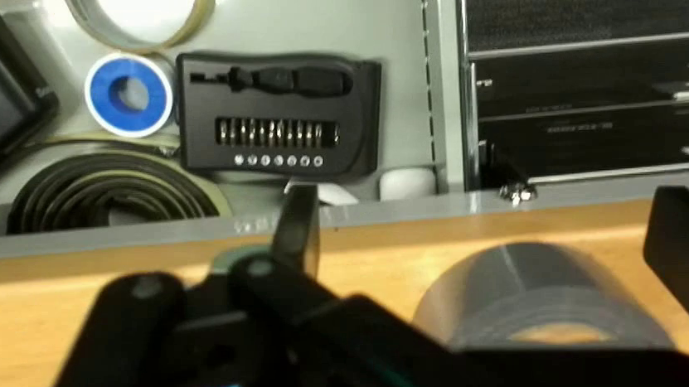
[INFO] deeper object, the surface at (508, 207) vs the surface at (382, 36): surface at (382, 36)
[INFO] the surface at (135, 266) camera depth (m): 0.301
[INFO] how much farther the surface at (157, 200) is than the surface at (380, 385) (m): 0.325
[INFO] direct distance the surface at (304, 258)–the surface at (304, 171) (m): 0.251
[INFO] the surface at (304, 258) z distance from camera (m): 0.128
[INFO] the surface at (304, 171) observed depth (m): 0.377
